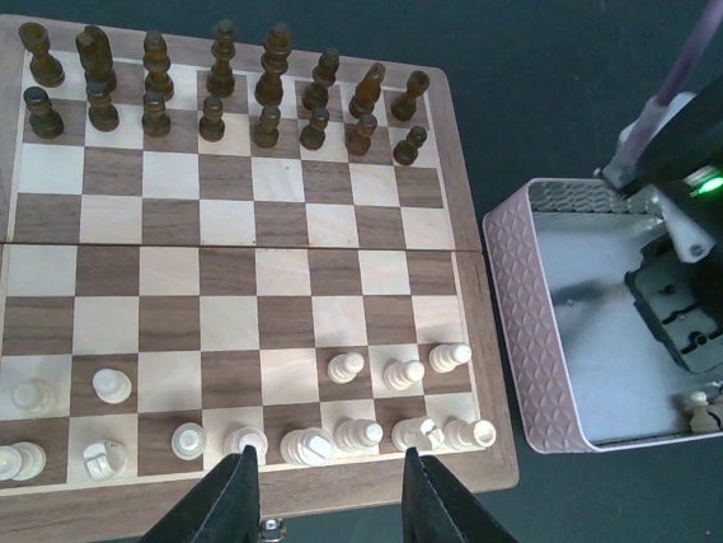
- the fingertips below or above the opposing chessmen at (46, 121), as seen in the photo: below
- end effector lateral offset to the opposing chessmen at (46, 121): 153 mm to the left
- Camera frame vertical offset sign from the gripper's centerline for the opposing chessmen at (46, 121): up
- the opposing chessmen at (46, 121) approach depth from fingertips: 202 mm
